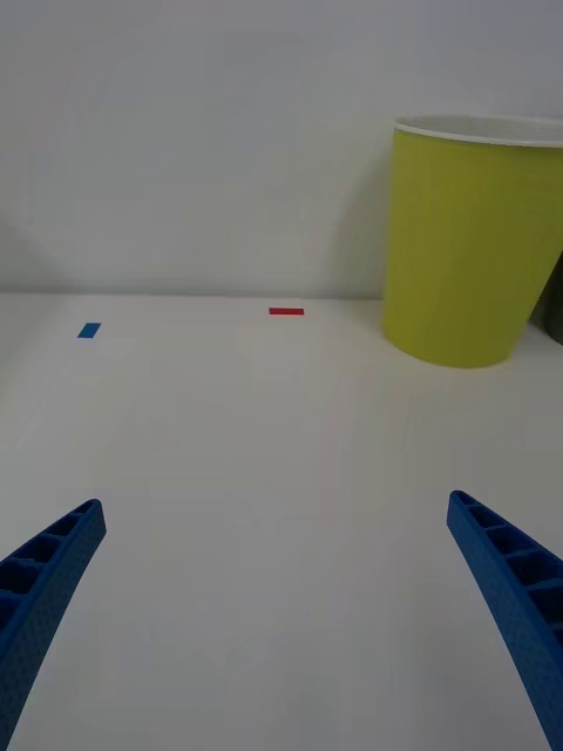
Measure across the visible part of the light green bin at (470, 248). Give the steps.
Actual span ≈ 28.6 cm
Opposite edges: (467, 367), (481, 117)
Span in the image = √((481 − 467)² + (367 − 117)²) = 250 px
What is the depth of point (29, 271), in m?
0.63
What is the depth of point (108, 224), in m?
0.59
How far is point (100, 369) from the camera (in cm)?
48.7
